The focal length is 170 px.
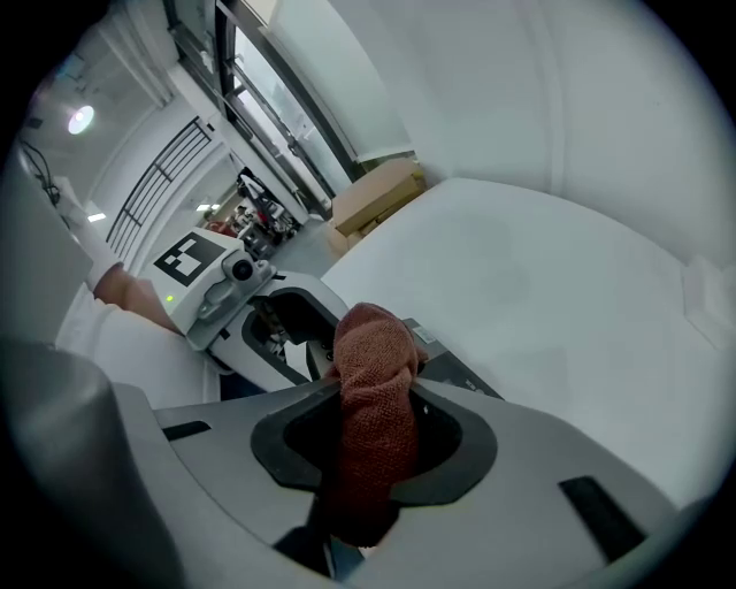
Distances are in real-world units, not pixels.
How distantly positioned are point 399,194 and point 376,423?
0.486 meters

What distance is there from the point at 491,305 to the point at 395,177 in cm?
41.3

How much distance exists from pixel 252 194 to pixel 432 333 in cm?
349.0

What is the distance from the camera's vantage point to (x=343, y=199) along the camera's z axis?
522 mm

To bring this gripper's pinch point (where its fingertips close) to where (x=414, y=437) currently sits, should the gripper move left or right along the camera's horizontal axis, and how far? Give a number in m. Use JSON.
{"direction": "right", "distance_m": 0.026}

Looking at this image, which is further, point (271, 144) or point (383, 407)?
point (271, 144)

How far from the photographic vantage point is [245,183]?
2.259 meters

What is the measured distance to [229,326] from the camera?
113 millimetres

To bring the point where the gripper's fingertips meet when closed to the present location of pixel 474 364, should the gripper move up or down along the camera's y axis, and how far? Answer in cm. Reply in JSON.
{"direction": "down", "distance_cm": 2.6}

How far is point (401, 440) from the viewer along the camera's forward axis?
0.065 m

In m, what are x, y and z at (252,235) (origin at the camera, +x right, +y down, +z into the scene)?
(-2.474, -1.178, 3.009)

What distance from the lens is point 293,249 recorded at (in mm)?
2708

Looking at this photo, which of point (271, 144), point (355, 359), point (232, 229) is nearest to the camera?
point (355, 359)

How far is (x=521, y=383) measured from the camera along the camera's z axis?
0.135 meters

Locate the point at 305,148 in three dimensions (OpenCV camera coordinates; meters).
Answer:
(-0.678, -1.416, 1.350)

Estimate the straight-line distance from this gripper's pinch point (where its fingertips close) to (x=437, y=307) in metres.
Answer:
0.161

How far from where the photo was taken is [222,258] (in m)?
0.120

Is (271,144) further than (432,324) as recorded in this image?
Yes

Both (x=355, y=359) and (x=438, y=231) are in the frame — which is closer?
(x=355, y=359)

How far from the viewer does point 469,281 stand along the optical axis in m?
0.230

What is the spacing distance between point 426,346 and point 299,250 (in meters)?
2.769

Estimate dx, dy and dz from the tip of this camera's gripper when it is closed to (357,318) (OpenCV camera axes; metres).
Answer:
(-0.005, -0.036, 0.012)

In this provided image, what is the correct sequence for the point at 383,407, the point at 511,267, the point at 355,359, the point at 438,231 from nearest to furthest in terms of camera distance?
1. the point at 383,407
2. the point at 355,359
3. the point at 511,267
4. the point at 438,231

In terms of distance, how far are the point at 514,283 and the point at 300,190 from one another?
2.854 meters

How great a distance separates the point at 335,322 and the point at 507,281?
0.225 meters

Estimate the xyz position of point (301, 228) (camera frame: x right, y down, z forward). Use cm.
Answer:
(-141.5, -126.7, 312.9)

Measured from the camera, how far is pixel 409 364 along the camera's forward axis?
96mm
